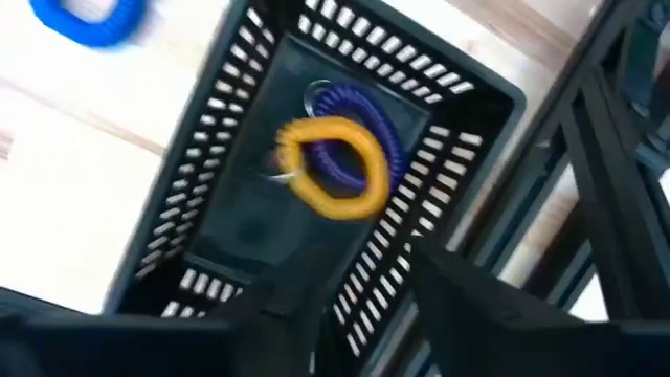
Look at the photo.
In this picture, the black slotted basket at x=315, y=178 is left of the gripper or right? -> The black slotted basket at x=315, y=178? left.
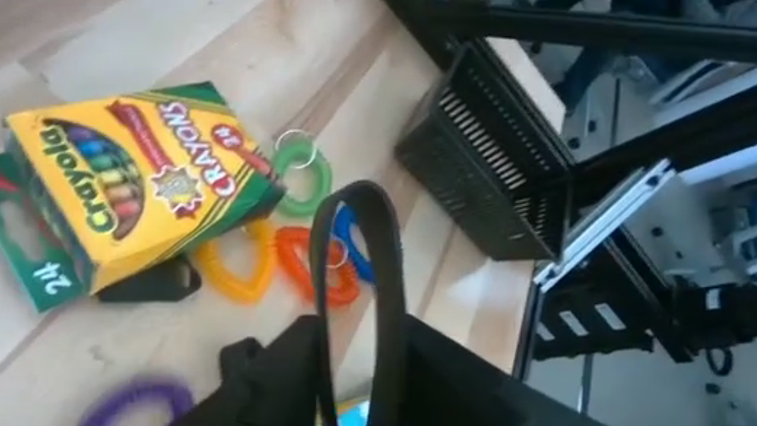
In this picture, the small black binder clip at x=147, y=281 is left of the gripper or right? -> The small black binder clip at x=147, y=281? left.
